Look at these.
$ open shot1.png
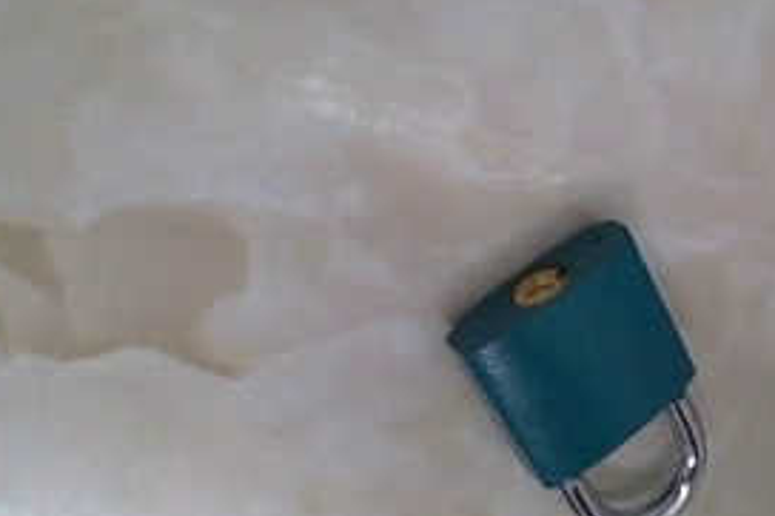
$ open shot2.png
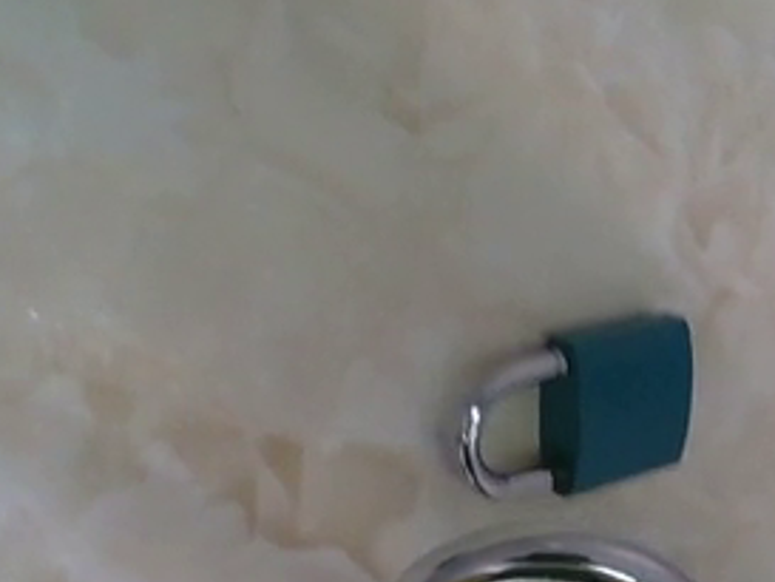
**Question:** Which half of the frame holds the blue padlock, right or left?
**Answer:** right

